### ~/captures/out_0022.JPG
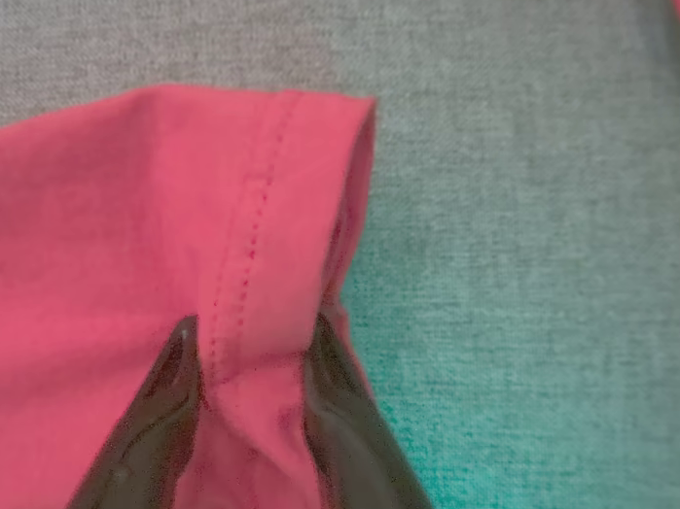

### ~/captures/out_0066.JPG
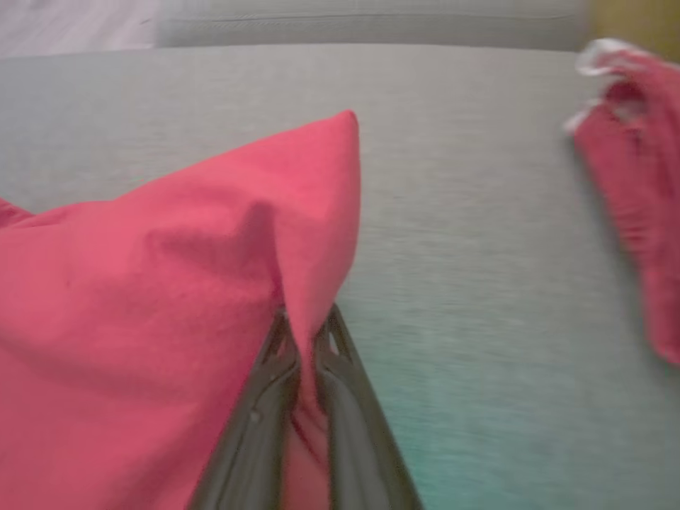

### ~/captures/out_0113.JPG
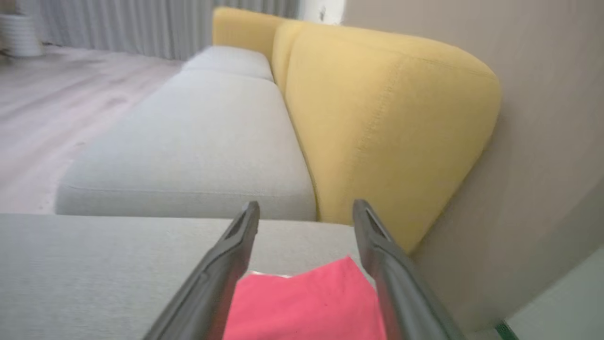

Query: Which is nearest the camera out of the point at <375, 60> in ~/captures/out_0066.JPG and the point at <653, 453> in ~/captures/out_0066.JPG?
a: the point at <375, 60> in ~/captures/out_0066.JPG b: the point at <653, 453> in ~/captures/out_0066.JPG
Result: b
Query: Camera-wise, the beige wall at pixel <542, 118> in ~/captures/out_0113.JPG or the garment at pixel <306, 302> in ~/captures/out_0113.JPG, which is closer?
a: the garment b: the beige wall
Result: a
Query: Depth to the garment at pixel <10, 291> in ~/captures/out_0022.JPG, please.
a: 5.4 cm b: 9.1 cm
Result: b
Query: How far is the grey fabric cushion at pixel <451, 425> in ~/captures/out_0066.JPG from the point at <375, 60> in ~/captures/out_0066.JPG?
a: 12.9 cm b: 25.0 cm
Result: b
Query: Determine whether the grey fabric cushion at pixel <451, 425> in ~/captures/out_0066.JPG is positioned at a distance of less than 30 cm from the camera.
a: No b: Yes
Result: b
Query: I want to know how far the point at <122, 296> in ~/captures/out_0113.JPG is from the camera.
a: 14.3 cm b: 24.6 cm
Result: b
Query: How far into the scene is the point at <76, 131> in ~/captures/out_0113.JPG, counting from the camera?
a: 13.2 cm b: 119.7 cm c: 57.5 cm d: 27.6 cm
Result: b
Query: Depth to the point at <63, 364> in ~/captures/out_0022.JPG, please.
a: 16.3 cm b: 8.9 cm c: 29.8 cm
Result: b
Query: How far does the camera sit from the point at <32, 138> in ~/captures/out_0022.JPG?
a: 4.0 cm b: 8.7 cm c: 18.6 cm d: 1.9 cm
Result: b
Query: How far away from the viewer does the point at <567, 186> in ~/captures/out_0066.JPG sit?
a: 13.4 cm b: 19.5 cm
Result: b
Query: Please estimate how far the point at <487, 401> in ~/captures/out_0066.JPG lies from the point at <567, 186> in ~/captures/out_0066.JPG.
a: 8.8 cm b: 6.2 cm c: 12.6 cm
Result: c
